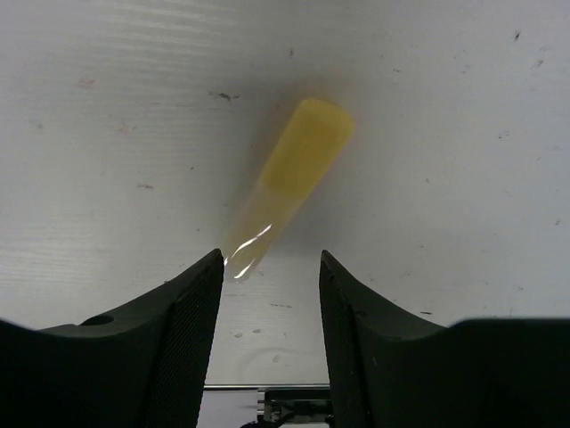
Depth-wise, which is further back, the surface at (53, 269) or the surface at (254, 316)?
The surface at (254, 316) is further.

what depth is the surface at (201, 374) at
I'd say 114 mm.

How long would a straight line from the surface at (540, 107) to the surface at (53, 269) be?
roughly 266 mm

Give me the depth of the surface at (10, 180).
Maybe 161 mm.

The surface at (254, 316) to the surface at (201, 374), how far?
It's about 141 mm.

Estimate depth: the surface at (540, 107).
Roughly 144 mm from the viewpoint.

how far the surface at (116, 325) from the surface at (260, 138)
roughly 100 mm

The surface at (116, 325) further away than the surface at (260, 138)?
no

